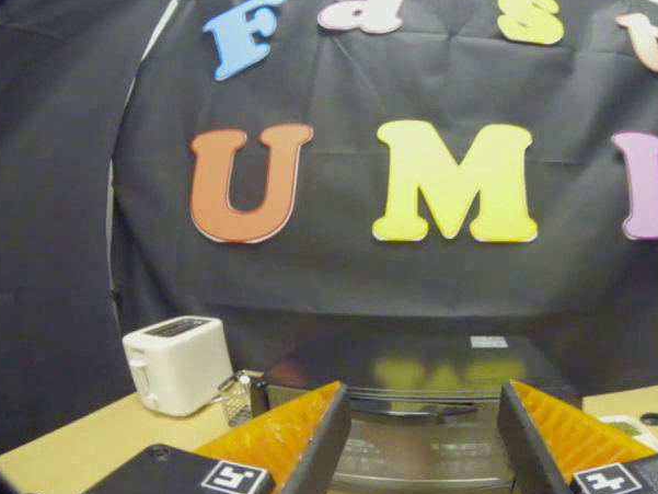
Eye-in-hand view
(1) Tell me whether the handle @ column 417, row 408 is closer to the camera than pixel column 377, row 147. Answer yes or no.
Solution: yes
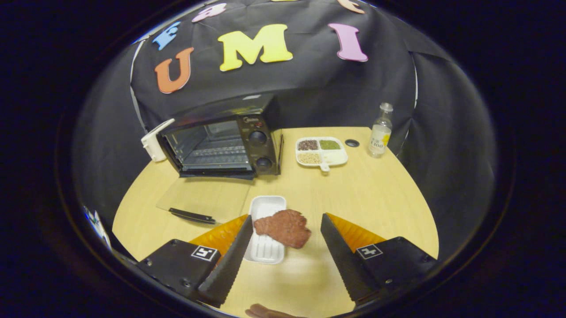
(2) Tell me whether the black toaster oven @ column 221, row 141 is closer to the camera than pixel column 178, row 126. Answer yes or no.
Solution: no
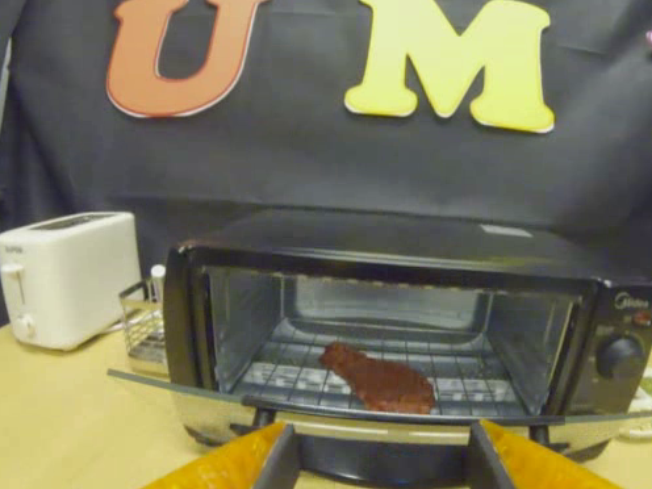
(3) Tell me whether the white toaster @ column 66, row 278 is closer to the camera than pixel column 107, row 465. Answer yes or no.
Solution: no
